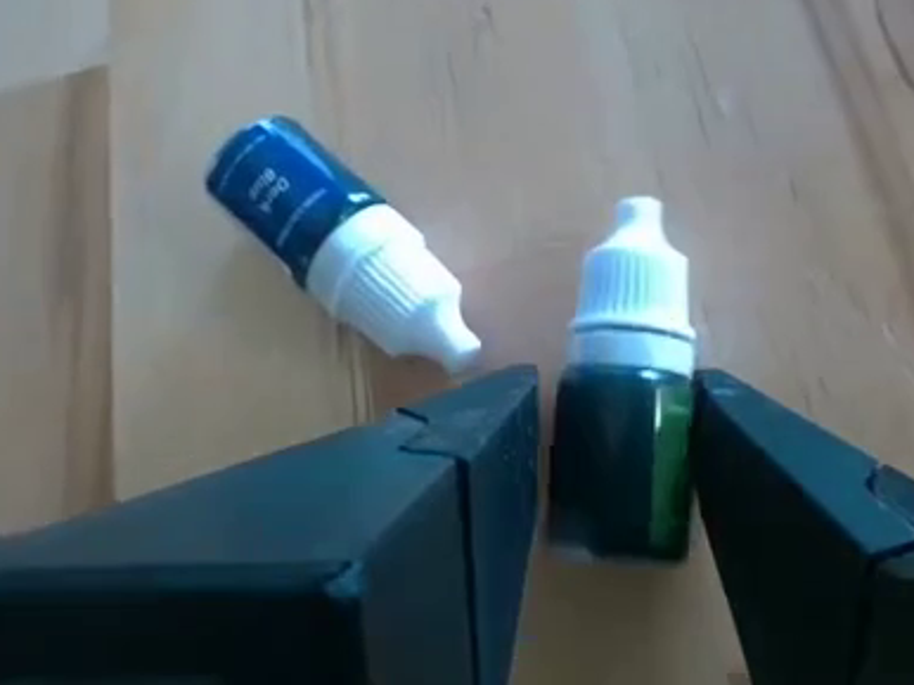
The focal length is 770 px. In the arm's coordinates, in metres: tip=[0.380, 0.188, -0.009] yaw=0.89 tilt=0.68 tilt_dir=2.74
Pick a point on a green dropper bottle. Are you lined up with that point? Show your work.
Green dropper bottle: pixel (626, 420)
Going straight down, the gripper lands at: (624, 400)
Gap right in the image ≈ 0.002 m
Gap up in the image ≈ -0.004 m
Image right, in the arm's axes = (cos(yaw), sin(yaw)) = (cos(0.89), sin(0.89)) = (0.629, 0.777)
Image up, in the arm's axes = (-sin(yaw), cos(yaw)) = (-0.777, 0.629)
Move = gap right × image right + gap up × image up = 0.002 × (0.629, 0.777) + (-0.004) × (-0.777, 0.629) = (0.004, -0.001) m
Target = tip + move = (0.380, 0.188) + (0.004, -0.001) = (0.384, 0.187) m
Distance to move = √(0.004² + (-0.001)²) = 0.004 m
Lined up (within 0.02 m)? 0.004 < 0.02, so yes
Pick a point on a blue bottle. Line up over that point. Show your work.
Blue bottle: pixel (306, 214)
Going straight down, the gripper lands at: (624, 400)
Gap right in the image ≈ -0.042 m
Gap up in the image ≈ 0.025 m
Image right, in the arm's axes = (cos(yaw), sin(yaw)) = (cos(0.89), sin(0.89)) = (0.629, 0.777)
Image up, in the arm's axes = (-sin(yaw), cos(yaw)) = (-0.777, 0.629)
Move = gap right × image right + gap up × image up = -0.042 × (0.629, 0.777) + 0.025 × (-0.777, 0.629) = (-0.046, -0.017) m
Target = tip + move = (0.380, 0.188) + (-0.046, -0.017) = (0.334, 0.171) m
Distance to move = √((-0.046)² + (-0.017)²) = 0.049 m
Lined up before moving (within 0.02 m)? 0.049 ≥ 0.02, so no
